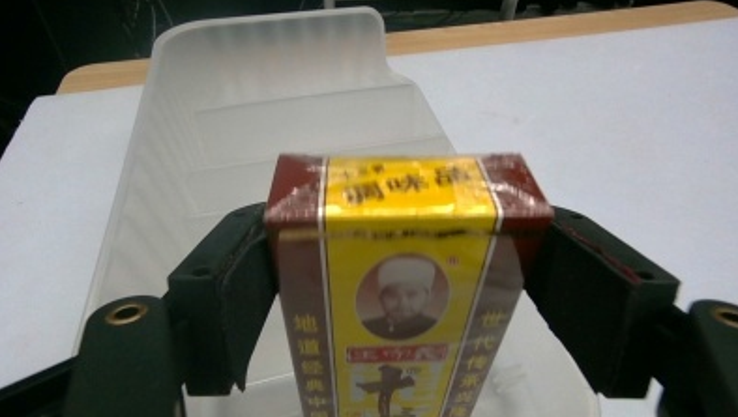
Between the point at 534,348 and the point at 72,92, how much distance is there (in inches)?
16.93

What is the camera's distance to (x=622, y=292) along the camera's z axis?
0.07 metres

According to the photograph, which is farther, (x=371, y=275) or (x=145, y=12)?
(x=145, y=12)

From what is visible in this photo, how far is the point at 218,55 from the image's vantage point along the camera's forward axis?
0.758 ft

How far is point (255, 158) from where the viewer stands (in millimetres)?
243

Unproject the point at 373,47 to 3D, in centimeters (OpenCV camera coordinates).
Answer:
(0.3, -9.9, 24.8)

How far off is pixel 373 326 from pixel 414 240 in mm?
25

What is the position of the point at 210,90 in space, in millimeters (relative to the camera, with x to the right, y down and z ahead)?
(-93, -69, 237)

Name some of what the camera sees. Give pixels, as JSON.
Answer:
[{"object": "clear plastic tray", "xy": [266, 96]}]

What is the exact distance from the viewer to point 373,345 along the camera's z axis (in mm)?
95

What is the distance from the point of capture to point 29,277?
21.7 cm

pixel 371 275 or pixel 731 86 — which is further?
pixel 731 86

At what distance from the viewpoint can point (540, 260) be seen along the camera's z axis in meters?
0.09

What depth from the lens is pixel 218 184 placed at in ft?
0.62

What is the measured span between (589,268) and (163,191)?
15.4cm

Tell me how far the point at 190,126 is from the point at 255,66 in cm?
5.6

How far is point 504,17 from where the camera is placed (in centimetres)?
157.0

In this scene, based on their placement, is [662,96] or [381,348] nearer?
[381,348]
